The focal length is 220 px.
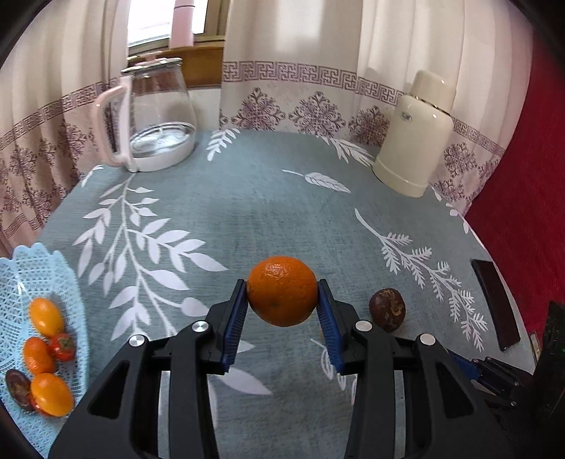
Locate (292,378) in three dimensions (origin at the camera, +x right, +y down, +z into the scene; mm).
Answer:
(9, 114, 139)

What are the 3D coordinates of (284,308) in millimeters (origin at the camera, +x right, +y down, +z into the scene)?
(2, 37, 101)

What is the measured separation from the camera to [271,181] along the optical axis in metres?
0.32

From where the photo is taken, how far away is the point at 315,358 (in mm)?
153

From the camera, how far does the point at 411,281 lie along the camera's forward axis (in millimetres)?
217

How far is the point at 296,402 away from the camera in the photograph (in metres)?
0.12

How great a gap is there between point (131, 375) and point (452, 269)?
35.6 cm

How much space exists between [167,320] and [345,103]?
0.56 meters

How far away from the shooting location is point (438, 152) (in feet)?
1.00

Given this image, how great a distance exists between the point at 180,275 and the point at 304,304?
0.457 feet

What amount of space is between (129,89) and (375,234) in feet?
1.36

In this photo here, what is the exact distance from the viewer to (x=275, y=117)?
0.50m

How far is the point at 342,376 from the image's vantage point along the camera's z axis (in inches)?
5.59

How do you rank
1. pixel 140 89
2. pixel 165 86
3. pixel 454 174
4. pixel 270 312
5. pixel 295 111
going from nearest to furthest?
pixel 270 312, pixel 140 89, pixel 165 86, pixel 295 111, pixel 454 174

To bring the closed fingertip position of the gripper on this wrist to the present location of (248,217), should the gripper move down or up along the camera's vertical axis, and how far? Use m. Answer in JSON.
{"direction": "up", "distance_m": 0.051}

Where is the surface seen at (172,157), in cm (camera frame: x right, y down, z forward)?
(-18.4, -12.6, 32.4)

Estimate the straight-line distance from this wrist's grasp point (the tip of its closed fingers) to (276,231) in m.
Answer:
0.12

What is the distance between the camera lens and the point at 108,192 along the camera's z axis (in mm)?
256

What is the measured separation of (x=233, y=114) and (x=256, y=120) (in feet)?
0.23

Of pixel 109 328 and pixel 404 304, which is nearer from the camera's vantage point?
pixel 109 328

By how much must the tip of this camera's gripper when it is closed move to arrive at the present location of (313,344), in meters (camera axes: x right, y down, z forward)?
(0.028, 0.060, 0.031)

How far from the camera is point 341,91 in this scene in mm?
438

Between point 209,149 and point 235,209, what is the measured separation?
0.620 ft

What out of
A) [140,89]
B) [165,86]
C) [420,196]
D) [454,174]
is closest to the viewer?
[140,89]

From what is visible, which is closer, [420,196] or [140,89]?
[140,89]

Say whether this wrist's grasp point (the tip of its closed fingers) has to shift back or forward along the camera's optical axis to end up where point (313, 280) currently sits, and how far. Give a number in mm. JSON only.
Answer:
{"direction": "back", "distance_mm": 22}

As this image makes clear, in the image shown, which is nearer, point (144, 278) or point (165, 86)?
point (144, 278)
